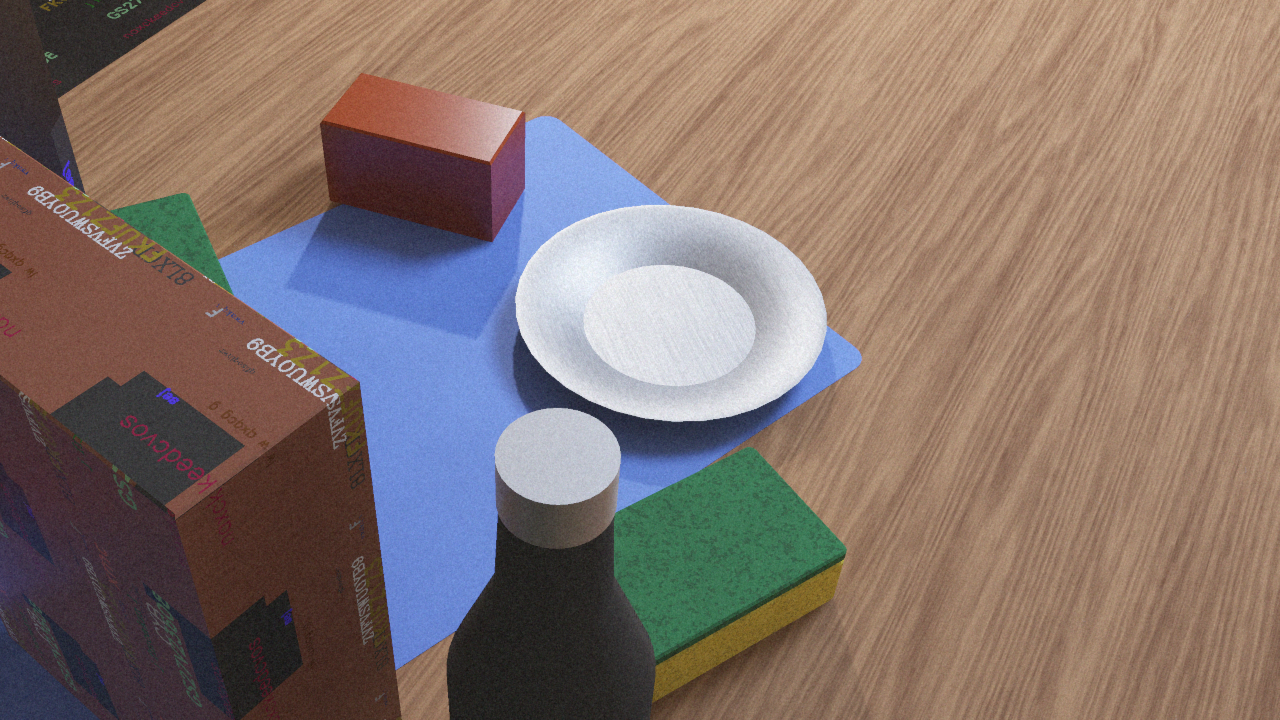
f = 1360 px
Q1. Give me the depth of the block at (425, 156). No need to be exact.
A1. 69cm

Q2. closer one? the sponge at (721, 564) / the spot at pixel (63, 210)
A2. The spot at pixel (63, 210)

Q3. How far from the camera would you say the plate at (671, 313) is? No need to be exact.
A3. 69cm

